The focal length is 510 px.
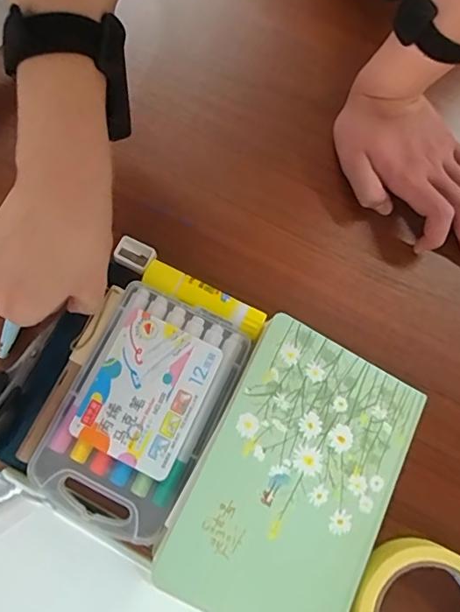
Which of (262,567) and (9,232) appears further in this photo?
(262,567)

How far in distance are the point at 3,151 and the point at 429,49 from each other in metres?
0.354

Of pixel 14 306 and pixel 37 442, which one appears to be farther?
pixel 37 442

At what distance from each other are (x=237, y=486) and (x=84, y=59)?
27.7 centimetres

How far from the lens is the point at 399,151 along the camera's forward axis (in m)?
0.407

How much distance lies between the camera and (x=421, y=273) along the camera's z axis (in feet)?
1.414

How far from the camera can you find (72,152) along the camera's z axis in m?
0.274

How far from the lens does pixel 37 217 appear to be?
0.930 ft

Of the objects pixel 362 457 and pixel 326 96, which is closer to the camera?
pixel 362 457

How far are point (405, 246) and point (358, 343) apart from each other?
9.8 cm

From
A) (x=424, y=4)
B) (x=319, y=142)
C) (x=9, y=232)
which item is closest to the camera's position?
(x=9, y=232)

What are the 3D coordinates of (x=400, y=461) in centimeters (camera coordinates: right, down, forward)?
(12.0, 10.9, 37.8)

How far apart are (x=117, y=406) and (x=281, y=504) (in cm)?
12.7

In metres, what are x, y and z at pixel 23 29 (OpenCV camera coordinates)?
(-0.114, -0.152, 0.258)

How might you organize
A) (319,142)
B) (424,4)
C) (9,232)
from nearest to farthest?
(9,232)
(424,4)
(319,142)

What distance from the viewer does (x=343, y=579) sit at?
0.358m

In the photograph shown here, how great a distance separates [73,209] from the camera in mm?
281

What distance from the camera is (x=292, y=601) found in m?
0.343

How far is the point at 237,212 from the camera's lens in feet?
1.366

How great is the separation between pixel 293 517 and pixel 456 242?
24.4 centimetres

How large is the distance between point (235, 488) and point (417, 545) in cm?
13.1

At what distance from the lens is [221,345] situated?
1.247ft

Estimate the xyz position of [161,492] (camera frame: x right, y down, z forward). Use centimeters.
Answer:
(-4.7, 12.4, 34.9)
